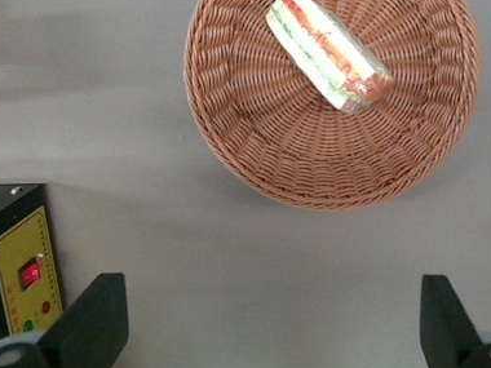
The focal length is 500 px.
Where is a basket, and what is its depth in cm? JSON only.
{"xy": [315, 156], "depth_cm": 56.2}
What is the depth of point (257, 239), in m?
0.605
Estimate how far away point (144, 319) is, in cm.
63.8
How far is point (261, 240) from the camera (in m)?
0.605
